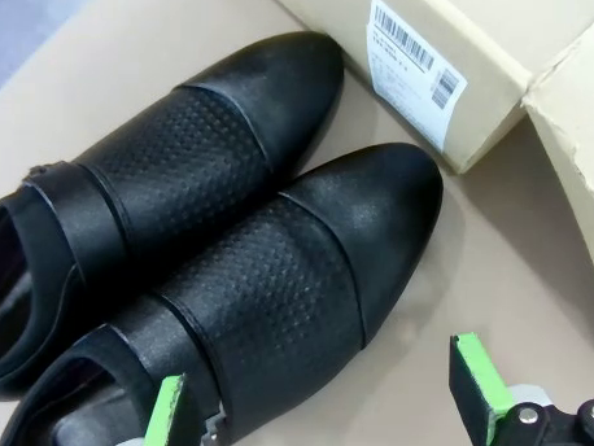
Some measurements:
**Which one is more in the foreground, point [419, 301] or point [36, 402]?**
point [36, 402]

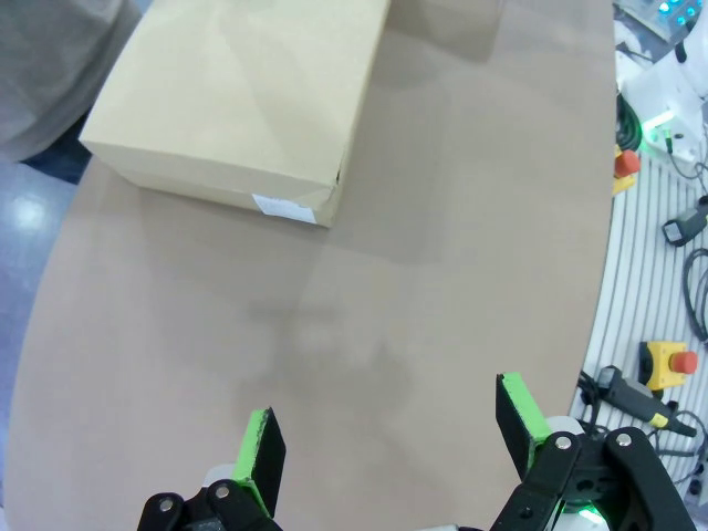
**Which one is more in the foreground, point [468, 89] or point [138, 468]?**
point [138, 468]

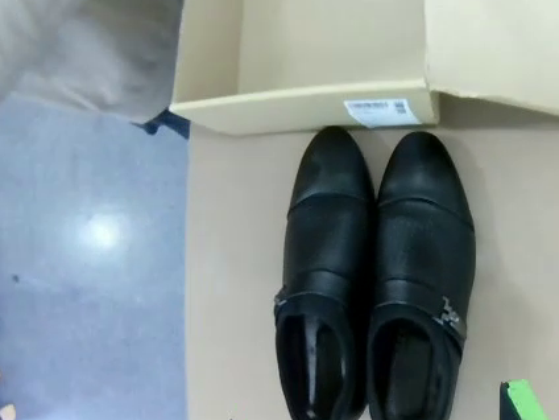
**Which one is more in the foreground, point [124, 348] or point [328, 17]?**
point [328, 17]

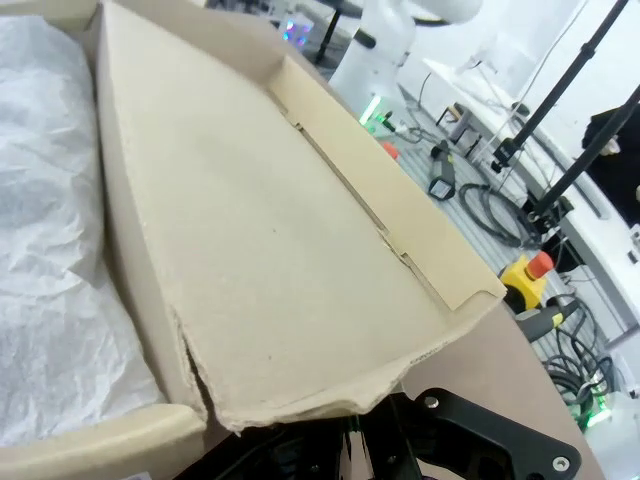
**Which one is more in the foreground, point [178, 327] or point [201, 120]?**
point [178, 327]

